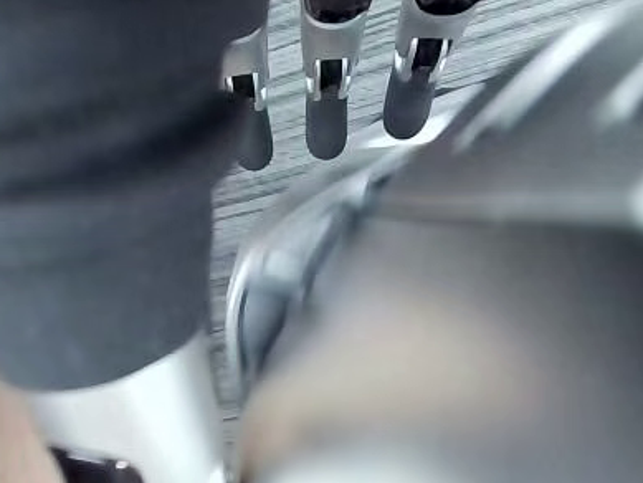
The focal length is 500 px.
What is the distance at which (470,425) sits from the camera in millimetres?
104

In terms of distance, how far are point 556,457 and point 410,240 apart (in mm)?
71

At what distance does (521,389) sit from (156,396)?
0.260ft

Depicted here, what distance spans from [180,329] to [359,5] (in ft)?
0.320

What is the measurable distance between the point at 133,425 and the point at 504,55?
0.580m

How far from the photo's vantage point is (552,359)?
4.33 inches

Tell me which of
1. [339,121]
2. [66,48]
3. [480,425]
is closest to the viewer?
[66,48]

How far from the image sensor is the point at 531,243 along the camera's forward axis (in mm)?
135

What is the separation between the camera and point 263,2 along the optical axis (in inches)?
2.51

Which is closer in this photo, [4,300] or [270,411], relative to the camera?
[4,300]

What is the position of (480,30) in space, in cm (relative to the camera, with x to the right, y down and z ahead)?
(15.9, -21.6, 55.7)

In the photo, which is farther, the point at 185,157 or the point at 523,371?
the point at 523,371

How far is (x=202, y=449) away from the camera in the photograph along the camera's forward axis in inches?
2.51

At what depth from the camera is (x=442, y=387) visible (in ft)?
0.368

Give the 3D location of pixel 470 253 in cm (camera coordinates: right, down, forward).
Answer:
(3.8, 0.4, 14.0)

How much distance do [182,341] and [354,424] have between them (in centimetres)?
6.4

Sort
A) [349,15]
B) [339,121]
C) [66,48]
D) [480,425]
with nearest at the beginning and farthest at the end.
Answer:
[66,48], [480,425], [349,15], [339,121]

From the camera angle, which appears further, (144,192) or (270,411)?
(270,411)

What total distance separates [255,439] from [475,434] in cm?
4.7

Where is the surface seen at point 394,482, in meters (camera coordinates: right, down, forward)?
(0.014, 0.047, 0.099)

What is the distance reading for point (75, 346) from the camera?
0.169 feet

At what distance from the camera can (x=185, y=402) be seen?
6.1 cm

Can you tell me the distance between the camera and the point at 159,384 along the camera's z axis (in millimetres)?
57
